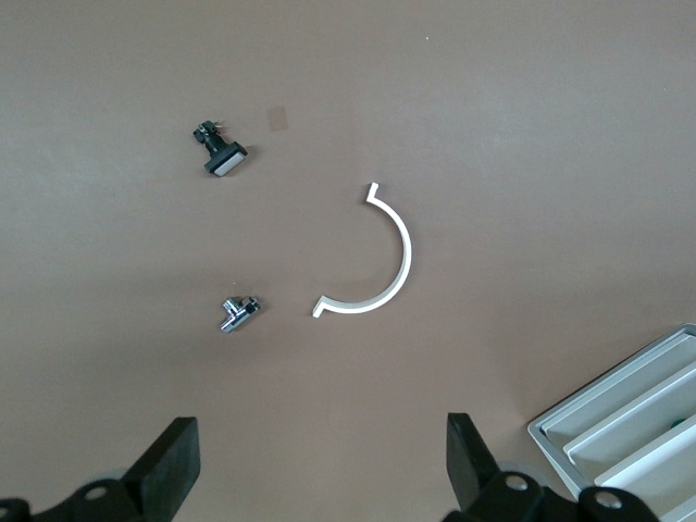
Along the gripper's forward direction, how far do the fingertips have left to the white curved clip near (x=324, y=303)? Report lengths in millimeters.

405 millimeters in the pointing direction.

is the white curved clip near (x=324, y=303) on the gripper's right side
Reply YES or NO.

NO

